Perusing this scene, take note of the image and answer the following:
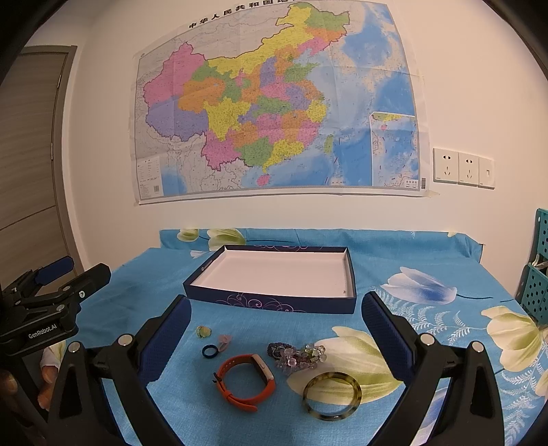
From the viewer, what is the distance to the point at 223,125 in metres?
0.504

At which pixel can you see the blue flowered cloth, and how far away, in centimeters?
[427,270], 36.3 centimeters

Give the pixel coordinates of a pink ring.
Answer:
(224, 340)

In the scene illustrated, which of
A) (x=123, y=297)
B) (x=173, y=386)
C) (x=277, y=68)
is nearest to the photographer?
(x=173, y=386)

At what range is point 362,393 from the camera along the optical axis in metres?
0.162

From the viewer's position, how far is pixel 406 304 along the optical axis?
0.934 feet

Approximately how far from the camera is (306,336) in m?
0.262

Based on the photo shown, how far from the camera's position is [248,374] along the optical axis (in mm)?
207

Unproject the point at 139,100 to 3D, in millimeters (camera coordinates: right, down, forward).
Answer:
(-502, -507, 531)

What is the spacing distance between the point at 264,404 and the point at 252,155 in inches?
20.55

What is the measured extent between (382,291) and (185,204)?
1.926ft

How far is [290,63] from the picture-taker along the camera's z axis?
1.326ft

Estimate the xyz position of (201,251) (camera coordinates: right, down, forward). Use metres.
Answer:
(-0.205, 0.041, 0.557)

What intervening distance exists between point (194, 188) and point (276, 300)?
44.7cm

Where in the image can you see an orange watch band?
(245, 382)

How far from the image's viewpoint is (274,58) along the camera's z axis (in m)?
0.406

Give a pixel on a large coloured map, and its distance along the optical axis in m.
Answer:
(274,106), 0.455 m

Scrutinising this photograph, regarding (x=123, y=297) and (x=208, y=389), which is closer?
(x=208, y=389)

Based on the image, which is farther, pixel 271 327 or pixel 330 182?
pixel 330 182

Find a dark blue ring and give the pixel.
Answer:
(210, 350)

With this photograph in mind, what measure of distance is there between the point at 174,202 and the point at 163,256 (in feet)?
0.620

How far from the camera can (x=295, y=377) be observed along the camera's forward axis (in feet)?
0.653

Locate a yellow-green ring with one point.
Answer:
(203,331)
